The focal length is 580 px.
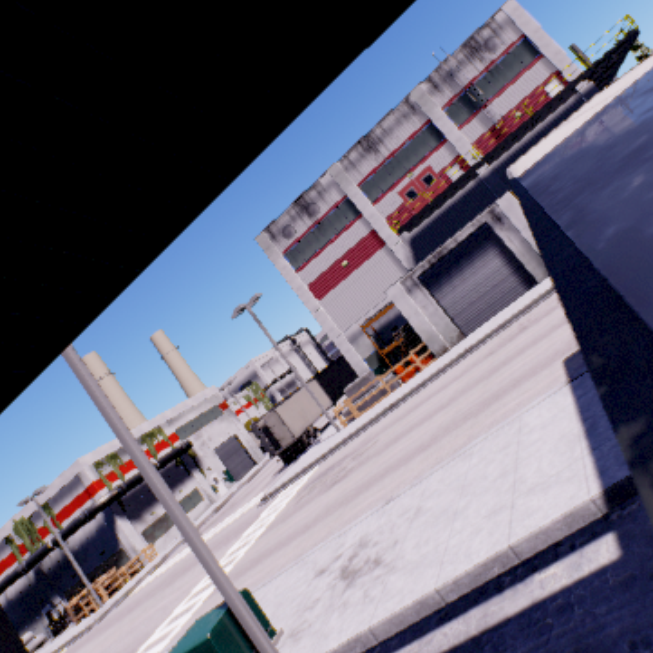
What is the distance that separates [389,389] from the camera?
3499 cm

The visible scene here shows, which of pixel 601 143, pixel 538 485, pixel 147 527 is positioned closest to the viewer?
pixel 601 143

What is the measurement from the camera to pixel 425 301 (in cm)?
3334

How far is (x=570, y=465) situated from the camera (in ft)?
28.6

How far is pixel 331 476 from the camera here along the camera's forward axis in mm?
25439

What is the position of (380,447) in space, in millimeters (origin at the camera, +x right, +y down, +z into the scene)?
(2099, 4508, 23160)

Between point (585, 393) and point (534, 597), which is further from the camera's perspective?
point (585, 393)

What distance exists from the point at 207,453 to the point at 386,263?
36.0 metres

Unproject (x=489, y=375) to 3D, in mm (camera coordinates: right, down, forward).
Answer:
(5640, 1565, 20395)

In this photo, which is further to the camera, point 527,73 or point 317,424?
point 317,424

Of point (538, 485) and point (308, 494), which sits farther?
point (308, 494)

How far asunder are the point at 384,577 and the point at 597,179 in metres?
9.81

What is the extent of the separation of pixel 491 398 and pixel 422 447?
2.57 metres

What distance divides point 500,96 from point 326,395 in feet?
88.2

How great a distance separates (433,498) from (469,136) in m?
31.7

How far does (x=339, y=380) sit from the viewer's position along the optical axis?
5235cm

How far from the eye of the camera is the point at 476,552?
8.53 meters

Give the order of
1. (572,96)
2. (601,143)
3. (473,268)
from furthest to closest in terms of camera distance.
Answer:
(572,96) > (473,268) > (601,143)

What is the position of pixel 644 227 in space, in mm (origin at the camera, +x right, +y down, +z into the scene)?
(445, -142, 793)

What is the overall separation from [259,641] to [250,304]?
28374 millimetres

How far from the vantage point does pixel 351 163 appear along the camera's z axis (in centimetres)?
4124

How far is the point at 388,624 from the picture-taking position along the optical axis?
350 inches

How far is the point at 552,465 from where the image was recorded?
9184 mm
